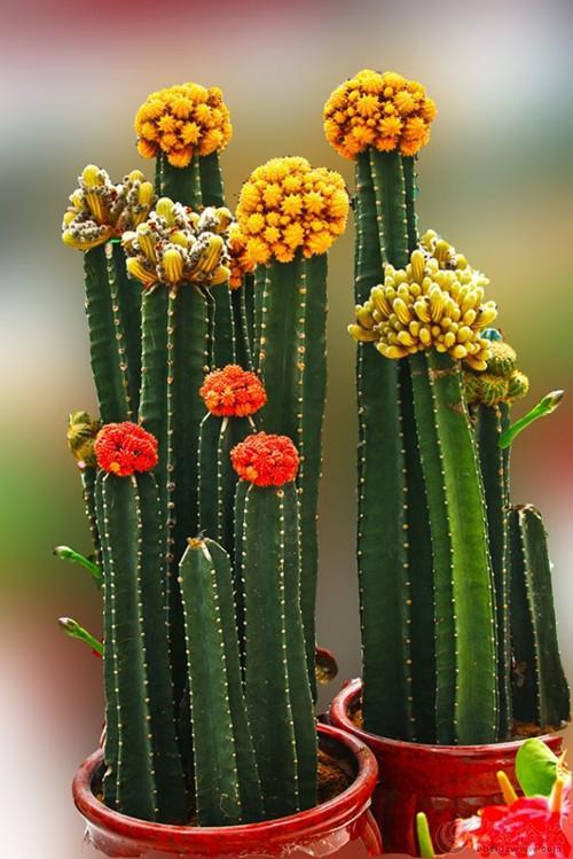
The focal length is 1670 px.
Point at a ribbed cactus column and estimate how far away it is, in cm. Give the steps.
Pixel: (389, 410)
Opposite edges: (375, 75), (402, 735)
Span in the image = √((402 - 375)² + (735 - 75)²) = 661 px
True span ≈ 47.5 cm
Distance = focal length · true span / span in the image = 1670 · 47.5 / 661 = 120.0 cm
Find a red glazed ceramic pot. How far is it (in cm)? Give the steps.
Pixel: (246, 840)
Opposite edges: (86, 830), (370, 812)
Span in the image = √((370 - 86)² + (830 - 812)²) = 285 px
True span ≈ 17.9 cm
Distance = focal length · true span / span in the image = 1670 · 17.9 / 285 = 104.9 cm
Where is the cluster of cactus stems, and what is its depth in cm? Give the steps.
Pixel: (205, 475)
Opposite edges: (194, 85), (211, 825)
Span in the image = √((211 - 194)² + (825 - 85)²) = 740 px
True span ≈ 48.8 cm
Distance = focal length · true span / span in the image = 1670 · 48.8 / 740 = 110.1 cm
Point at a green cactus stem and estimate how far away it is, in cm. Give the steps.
Pixel: (383, 473)
Opposite edges: (378, 156), (387, 734)
Span in the image = √((387 - 378)² + (734 - 156)²) = 578 px
True span ≈ 41.6 cm
Distance = focal length · true span / span in the image = 1670 · 41.6 / 578 = 120.2 cm
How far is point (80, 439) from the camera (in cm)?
115.0
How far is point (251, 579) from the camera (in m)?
1.067
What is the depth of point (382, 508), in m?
1.205
